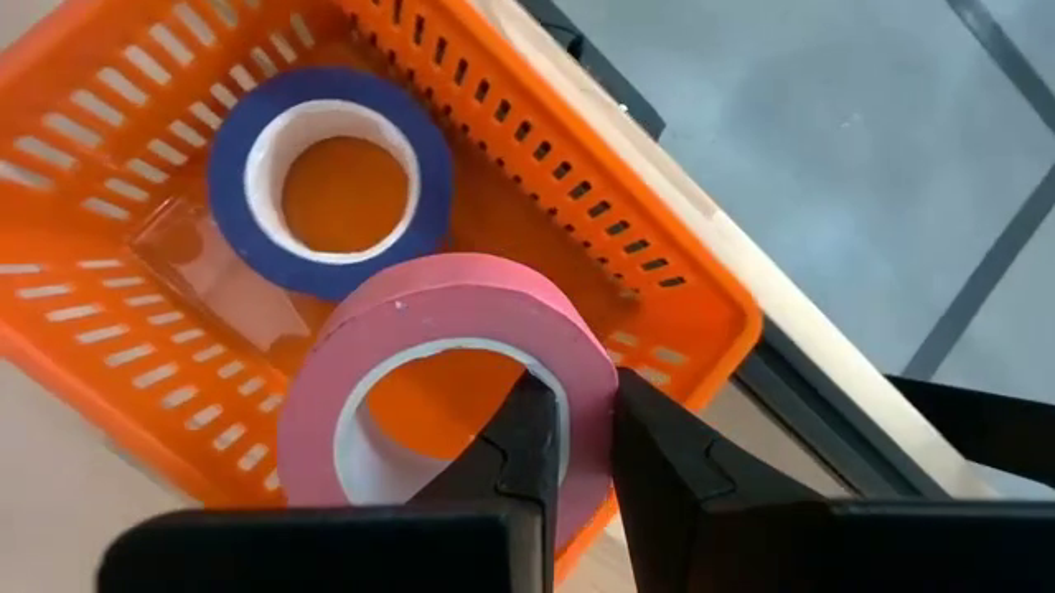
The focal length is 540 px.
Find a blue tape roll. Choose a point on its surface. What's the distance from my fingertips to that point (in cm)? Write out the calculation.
Where the fingertips would meet: at (592, 389), depth ≈ 10.9 cm
Blue tape roll: at (305, 107), depth ≈ 14.1 cm
Ahead = object depth - fingertip depth = 14.1 - 10.9 = 3.2 cm
Right of the fingertips ≈ -7.3 cm
Down from the fingertips ≈ -6.9 cm
Distance = √(ahead² + right² + down²) = √(3.2² + (-7.3)² + (-6.9)²) = 10.5 cm
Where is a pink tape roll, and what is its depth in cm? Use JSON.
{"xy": [449, 302], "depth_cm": 8.5}
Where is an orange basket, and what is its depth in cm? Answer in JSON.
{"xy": [126, 74], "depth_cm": 11.5}
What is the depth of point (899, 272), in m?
1.18
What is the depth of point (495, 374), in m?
0.17
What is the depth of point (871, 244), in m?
1.17
